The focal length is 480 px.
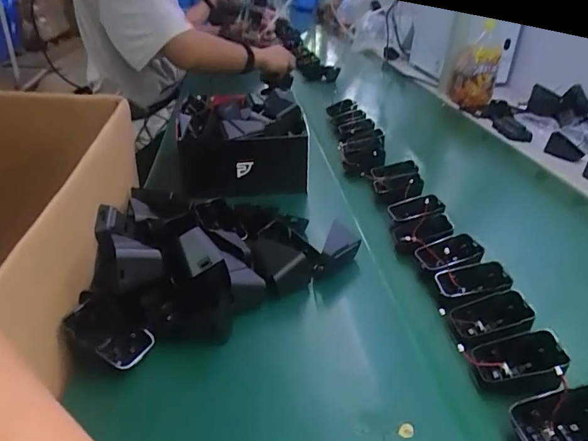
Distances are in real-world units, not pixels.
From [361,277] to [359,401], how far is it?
7.27 inches

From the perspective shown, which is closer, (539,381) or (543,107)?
(539,381)

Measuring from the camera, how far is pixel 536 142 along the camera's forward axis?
1.032m

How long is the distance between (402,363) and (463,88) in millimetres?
1058

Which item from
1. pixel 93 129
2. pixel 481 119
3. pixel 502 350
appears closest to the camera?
pixel 502 350

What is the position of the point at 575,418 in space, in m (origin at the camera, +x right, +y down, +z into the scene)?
(0.205, 0.145, 0.352)

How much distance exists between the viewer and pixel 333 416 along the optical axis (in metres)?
0.371

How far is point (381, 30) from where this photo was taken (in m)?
2.111

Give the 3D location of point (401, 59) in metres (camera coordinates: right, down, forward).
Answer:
(0.429, -0.643, 1.931)

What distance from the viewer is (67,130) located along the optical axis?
2.020ft

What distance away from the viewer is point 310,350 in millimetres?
441

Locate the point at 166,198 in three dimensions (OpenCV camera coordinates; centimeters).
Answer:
(-16.5, -2.9, 62.4)

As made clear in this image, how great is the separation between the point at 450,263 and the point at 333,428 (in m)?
0.249

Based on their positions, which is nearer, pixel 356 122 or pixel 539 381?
pixel 539 381

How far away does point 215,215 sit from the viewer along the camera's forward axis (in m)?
0.605

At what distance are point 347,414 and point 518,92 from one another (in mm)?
1473

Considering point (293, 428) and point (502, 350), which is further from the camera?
point (502, 350)

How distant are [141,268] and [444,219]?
0.369 meters

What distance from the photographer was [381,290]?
52.7 cm

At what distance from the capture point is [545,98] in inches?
47.95

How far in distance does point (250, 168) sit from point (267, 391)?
37.3 cm

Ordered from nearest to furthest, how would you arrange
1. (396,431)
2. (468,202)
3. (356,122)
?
1. (396,431)
2. (356,122)
3. (468,202)

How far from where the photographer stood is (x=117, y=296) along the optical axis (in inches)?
16.25
